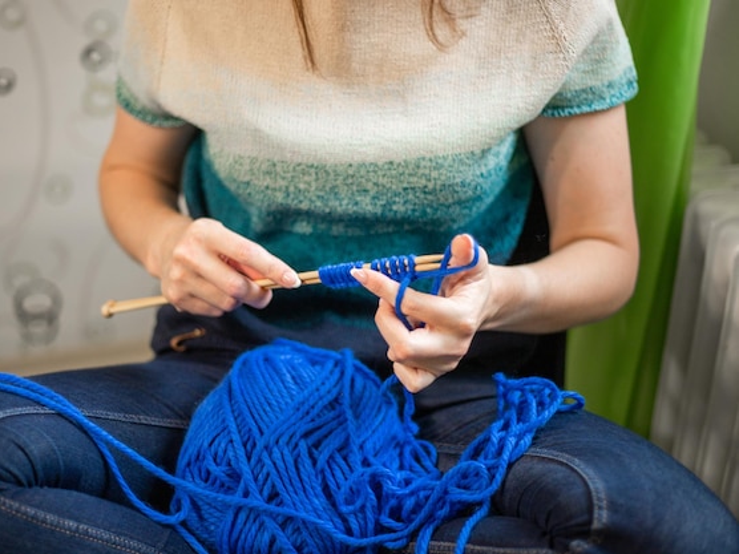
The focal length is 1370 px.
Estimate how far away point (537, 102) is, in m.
1.231
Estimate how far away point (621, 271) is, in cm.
127.0
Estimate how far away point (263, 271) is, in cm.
115.8
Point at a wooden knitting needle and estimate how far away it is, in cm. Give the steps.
Location: (263, 283)
Edges: (101, 310), (441, 259)
Apparent size = √((441 - 101)² + (310 - 259)²) = 344 px
Actual size ≈ 29.0 cm
Distance = focal length × actual size / apparent size = 1370 × 29.0 / 344 = 115.5 cm
